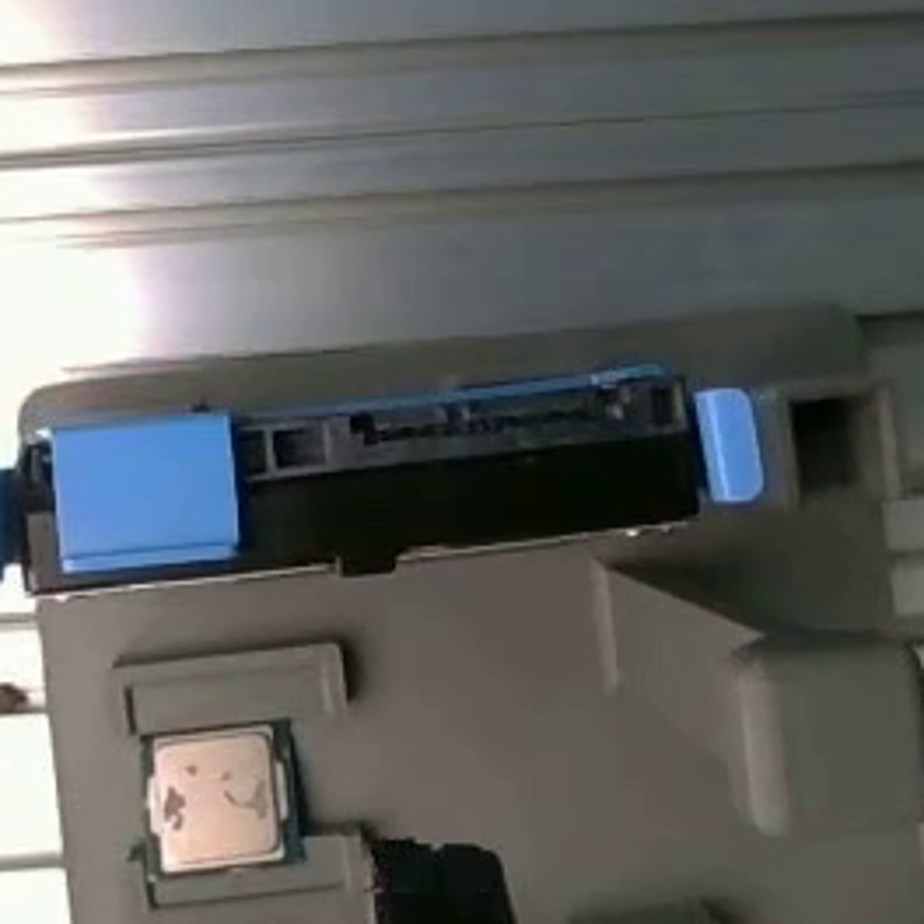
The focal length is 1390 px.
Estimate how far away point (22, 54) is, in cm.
35.7
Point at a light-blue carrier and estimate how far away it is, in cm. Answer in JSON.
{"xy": [145, 491], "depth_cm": 19.8}
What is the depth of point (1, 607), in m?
0.355
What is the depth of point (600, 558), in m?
0.351
